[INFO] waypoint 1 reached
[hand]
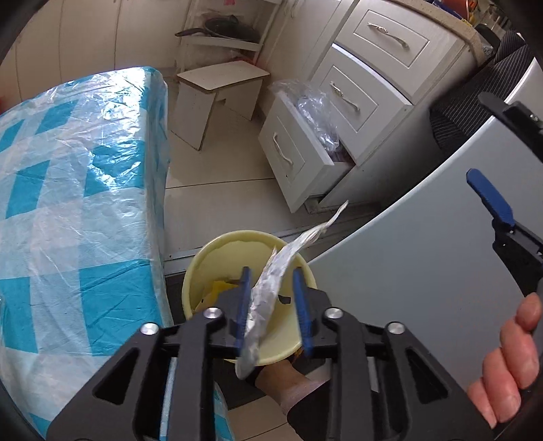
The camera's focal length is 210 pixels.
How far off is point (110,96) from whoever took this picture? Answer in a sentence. I'd estimate 16.5 centimeters.
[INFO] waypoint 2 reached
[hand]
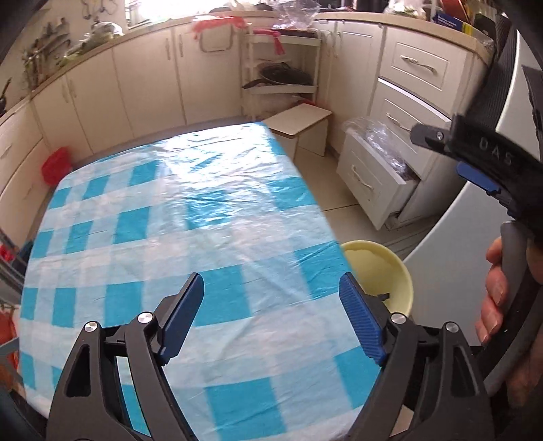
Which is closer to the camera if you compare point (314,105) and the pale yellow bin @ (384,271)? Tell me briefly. Should be the pale yellow bin @ (384,271).
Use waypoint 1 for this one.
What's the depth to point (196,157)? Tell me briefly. 70.3 centimeters from the camera.
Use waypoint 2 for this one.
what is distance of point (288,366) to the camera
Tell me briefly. Close to 14.2 centimeters.
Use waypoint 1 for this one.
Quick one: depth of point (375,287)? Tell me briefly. Close to 32.7 centimeters.
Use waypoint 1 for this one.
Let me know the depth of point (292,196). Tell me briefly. Maybe 60.0 centimeters.
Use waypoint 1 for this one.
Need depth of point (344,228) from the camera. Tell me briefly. Approximately 79.8 centimeters.
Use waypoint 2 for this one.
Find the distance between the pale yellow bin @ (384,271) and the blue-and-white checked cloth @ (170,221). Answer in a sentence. The distance is about 46.6 centimeters.
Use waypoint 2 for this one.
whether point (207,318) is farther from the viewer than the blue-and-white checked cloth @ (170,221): nope
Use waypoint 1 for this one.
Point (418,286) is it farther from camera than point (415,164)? nope
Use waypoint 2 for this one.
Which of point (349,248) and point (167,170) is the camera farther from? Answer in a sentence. Point (349,248), it's more distant.
